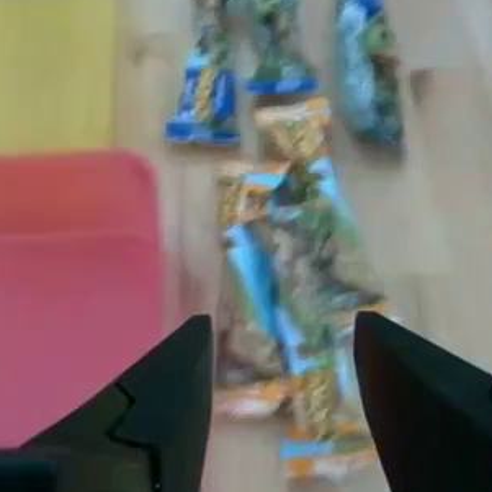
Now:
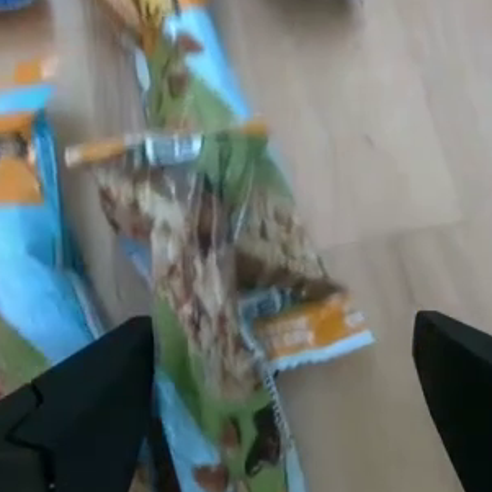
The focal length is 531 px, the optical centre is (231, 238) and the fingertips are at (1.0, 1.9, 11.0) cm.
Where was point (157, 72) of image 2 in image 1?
[302, 184]
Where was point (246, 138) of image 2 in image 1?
[342, 218]
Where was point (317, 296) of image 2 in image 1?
[371, 301]
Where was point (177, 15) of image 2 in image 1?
[317, 160]
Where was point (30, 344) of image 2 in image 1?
[244, 290]
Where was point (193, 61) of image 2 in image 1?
[322, 183]
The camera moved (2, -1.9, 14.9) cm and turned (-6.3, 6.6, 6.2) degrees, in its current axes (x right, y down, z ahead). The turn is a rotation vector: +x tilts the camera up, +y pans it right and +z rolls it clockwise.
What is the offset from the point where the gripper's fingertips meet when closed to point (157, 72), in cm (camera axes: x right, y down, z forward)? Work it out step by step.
In image 1: (302, 184)
Lens distortion: small
With the camera's turn undone = (302, 184) rotated by (6.3, -6.6, -6.2) degrees = (232, 121)
Parallax in x = 232 - 157 = 75 px
Pixels from centre = 232 - 231 = 1 px
Depth = (focal length · move right - pixels from centre · move ahead) / parallax = (531 · 2 - 1 · 14.9) / 75 = (1062 - 14.9) / 75 = 1047.1 / 75 = 14.0 cm
Right of the camera = (x - centre x) · depth / focal length = (157 - 231) · 14.0 / 531 = -2.0 cm
Down from the camera = (y - centre y) · depth / focal length = (72 - 238) · 14.0 / 531 = -4.4 cm
From the fingertips = (right, down, depth) - fingertips = (-2.0, -4.4, 14.0) - (1.0, 1.9, 11.0) = (-3.0, -6.3, 3.0) cm
Between the fingers? no
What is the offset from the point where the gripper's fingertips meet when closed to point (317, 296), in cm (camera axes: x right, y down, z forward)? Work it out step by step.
In image 1: (371, 301)
Lens distortion: small
With the camera's turn undone = (371, 301) rotated by (6.3, -6.6, -6.2) degrees = (309, 230)
Parallax in y = 230 - 296 = -66 px
Pixels from centre = 230 - 238 = -8 px
Depth = (focal length · move down - pixels from centre · move ahead) / parallax = (531 · (-1.9) - (-8) · 14.9) / (-66) = (-1008.9 - (-119.2)) / (-66) = -889.7 / (-66) = 13.5 cm
Right of the camera = (x - centre x) · depth / focal length = (317 - 231) · 13.5 / 531 = 2.2 cm
Down from the camera = (y - centre y) · depth / focal length = (296 - 238) · 13.5 / 531 = 1.5 cm
From the fingertips = (right, down, depth) - fingertips = (2.2, 1.5, 13.5) - (1.0, 1.9, 11.0) = (1.2, -0.4, 2.5) cm
Between the fingers? no
